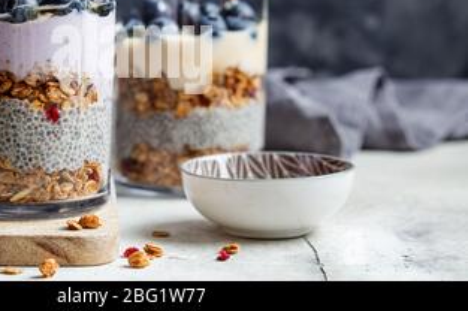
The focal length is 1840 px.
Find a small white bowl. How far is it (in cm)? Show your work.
Location: (268, 192)
Opposite edges: (184, 190), (350, 190)
Apparent size = 350 - 184 = 166 px
Actual size ≈ 7.0 cm
Distance = focal length × actual size / apparent size = 1840 × 7.0 / 166 = 77.6 cm
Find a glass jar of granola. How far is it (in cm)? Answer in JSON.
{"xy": [23, 85], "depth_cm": 76.6}
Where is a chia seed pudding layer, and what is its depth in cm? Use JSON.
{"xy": [21, 135], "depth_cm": 76.9}
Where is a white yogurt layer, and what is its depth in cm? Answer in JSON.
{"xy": [27, 45], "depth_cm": 76.2}
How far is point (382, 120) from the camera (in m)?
1.03
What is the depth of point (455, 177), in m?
0.93
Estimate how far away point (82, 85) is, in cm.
77.8
